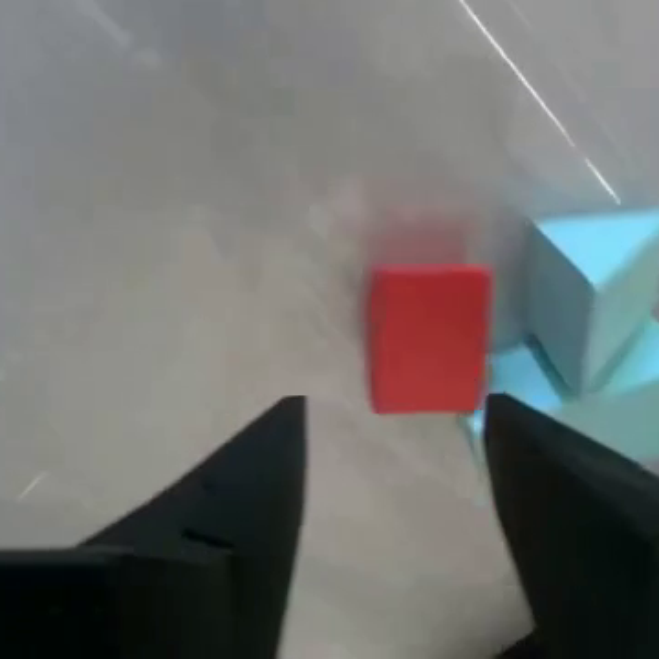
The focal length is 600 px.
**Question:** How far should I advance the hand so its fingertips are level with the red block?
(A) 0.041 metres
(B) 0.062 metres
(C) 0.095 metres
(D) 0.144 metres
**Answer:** A

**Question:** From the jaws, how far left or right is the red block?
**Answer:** 0.008 metres right

